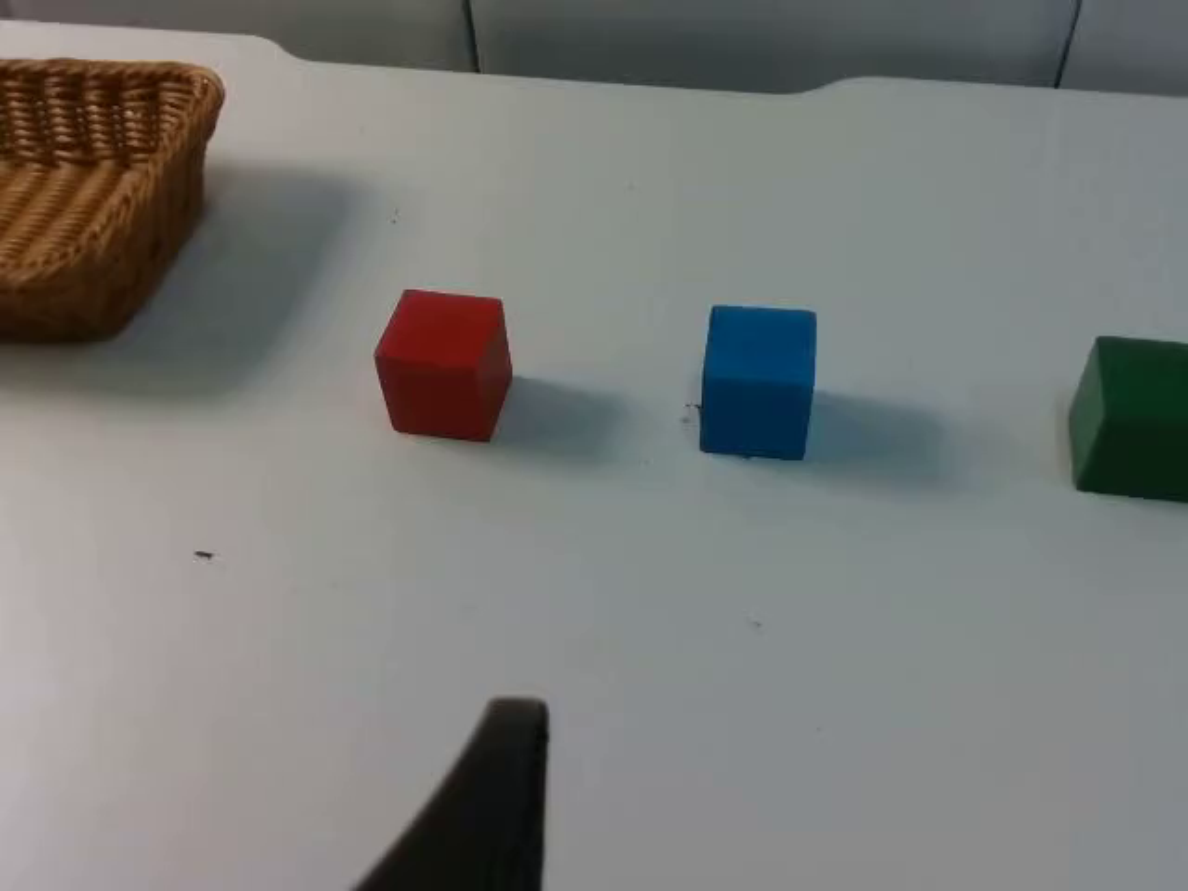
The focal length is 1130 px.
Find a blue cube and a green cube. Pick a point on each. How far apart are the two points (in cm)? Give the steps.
Blue cube: at (760, 381), depth ≈ 49.5 cm
Green cube: at (1127, 416), depth ≈ 47.2 cm
Offset in the image plane ≈ 14.9 cm
Depth offset = 49.5 - 47.2 = 2.3 cm
Straight-line distance = √(offset in the image plane² + depth offset²) = √(14.9² + 2.3²) = 15.1 cm
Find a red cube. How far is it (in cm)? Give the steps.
Pixel: (444, 362)
Edge pixels: (435, 437), (451, 293)
Size in the image = √((451 - 435)² + (437 - 293)²) = 145 px
Actual size ≈ 6.9 cm
Depth = focal length × actual size / size in the image = 1130 × 6.9 / 145 = 53.8 cm
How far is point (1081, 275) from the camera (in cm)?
60.6
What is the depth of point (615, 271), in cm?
63.0
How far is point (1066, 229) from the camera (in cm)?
63.3
